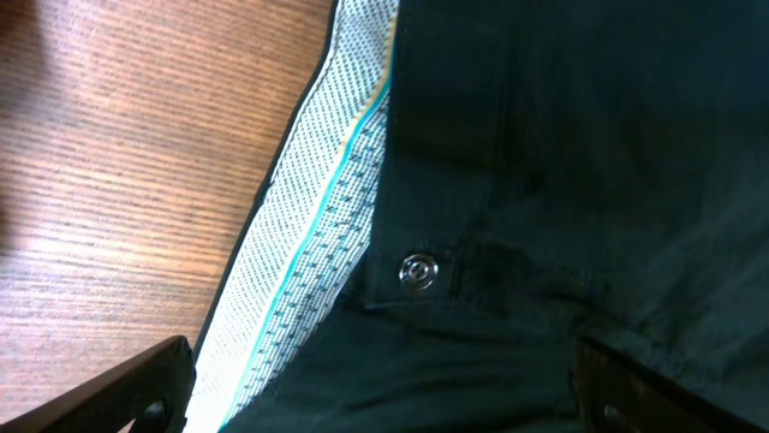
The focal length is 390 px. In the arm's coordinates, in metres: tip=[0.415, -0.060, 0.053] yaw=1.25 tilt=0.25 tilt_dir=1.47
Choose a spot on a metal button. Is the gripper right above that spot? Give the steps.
Metal button: pixel (417, 274)
Going straight down, the gripper lands at: (345, 243)
Offset right in the image ≈ 0.031 m
Offset up in the image ≈ -0.019 m
Image right, in the arm's axes = (cos(yaw), sin(yaw)) = (cos(1.25), sin(1.25)) = (0.315, 0.949)
Image up, in the arm's axes = (-sin(yaw), cos(yaw)) = (-0.949, 0.315)
Move = offset right · image right + offset up · image up = 0.031 · (0.315, 0.949) + (-0.019) · (-0.949, 0.315) = (0.028, 0.023) m
Target = tip + move = (0.415, -0.060) + (0.028, 0.023) = (0.443, -0.037) m
Distance to move = √(0.028² + 0.023²) = 0.036 m
Lined up (within 0.02 m)? 0.036 ≥ 0.02, so no
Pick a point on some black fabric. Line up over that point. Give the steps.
Black fabric: pixel (574, 181)
Going straight down, the gripper lands at: (345, 243)
Offset right in the image ≈ 0.101 m
Offset up in the image ≈ 0.017 m
Image right, in the arm's axes = (cos(yaw), sin(yaw)) = (cos(1.25), sin(1.25)) = (0.315, 0.949)
Image up, in the arm's axes = (-sin(yaw), cos(yaw)) = (-0.949, 0.315)
Move = offset right · image right + offset up · image up = 0.101 · (0.315, 0.949) + 0.017 · (-0.949, 0.315) = (0.016, 0.101) m
Target = tip + move = (0.415, -0.060) + (0.016, 0.101) = (0.431, 0.041) m
Distance to move = √(0.016² + 0.101²) = 0.102 m
Lined up before moving (within 0.02 m)? 0.102 ≥ 0.02, so no
